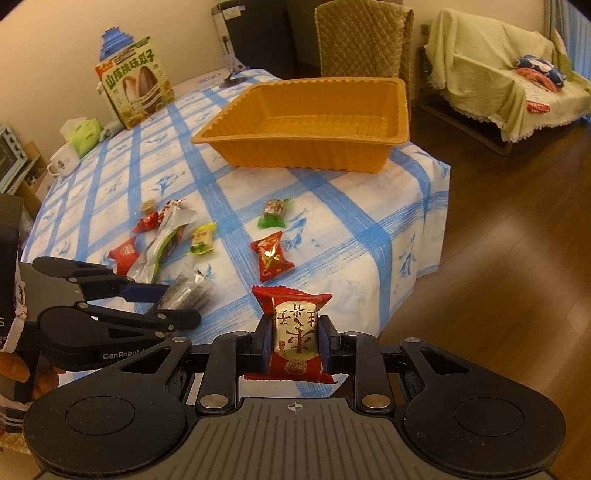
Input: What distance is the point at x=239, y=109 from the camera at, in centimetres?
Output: 40.5 centimetres.
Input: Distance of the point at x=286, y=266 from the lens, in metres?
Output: 0.253 metres.
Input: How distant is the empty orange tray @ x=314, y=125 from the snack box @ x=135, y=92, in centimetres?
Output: 60.3 centimetres.
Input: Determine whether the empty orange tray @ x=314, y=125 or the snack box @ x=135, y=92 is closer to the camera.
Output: The empty orange tray.
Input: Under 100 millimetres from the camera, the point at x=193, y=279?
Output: No.
